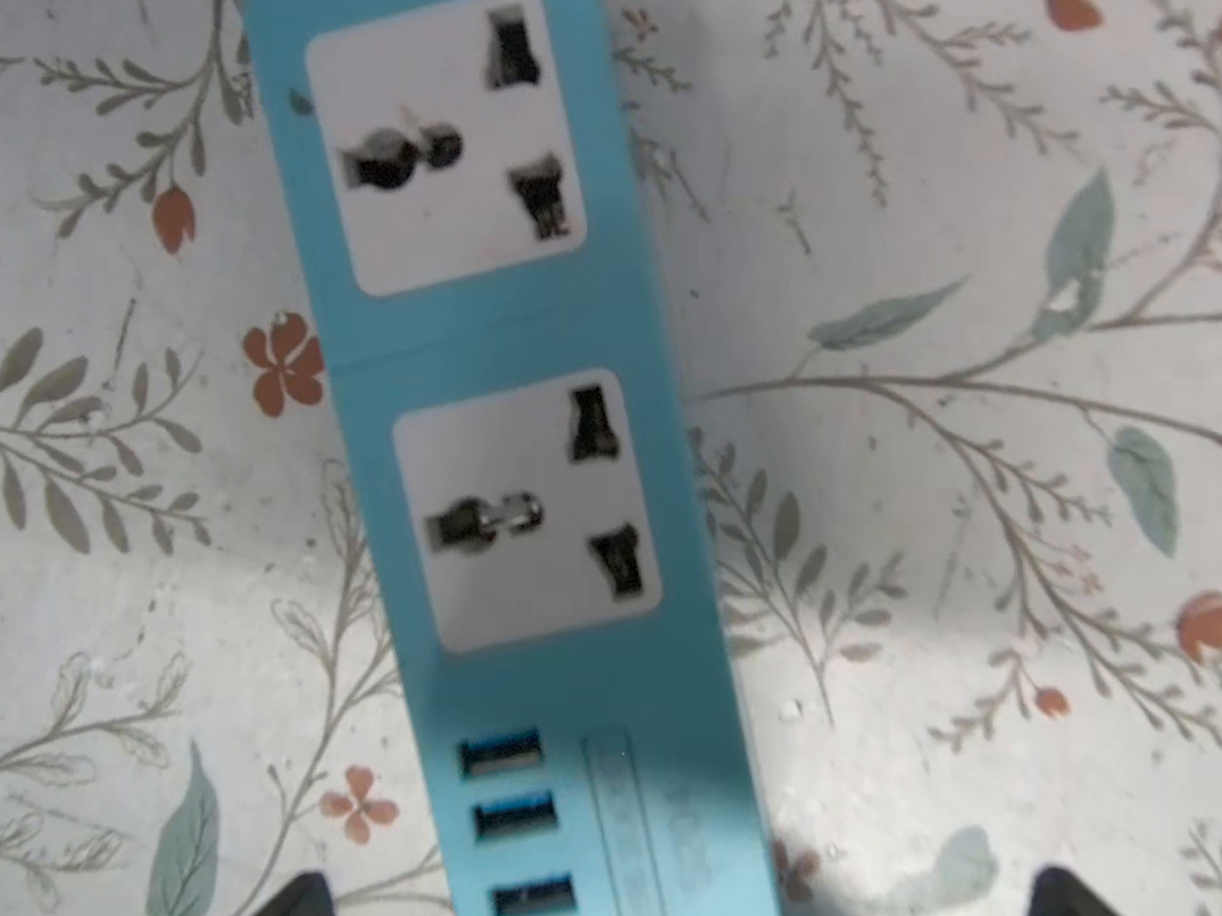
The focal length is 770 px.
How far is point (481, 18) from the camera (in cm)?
10.5
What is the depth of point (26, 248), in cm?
14.0
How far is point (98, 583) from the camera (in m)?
0.15
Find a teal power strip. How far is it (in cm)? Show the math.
Location: (423, 11)
Opposite edges: (361, 502), (681, 432)
Size in pixels = √((681 - 361)² + (502 - 432)²) = 328 px
True size ≈ 4.8 cm
Depth = focal length × true size / size in pixels = 770 × 4.8 / 328 = 11.3 cm
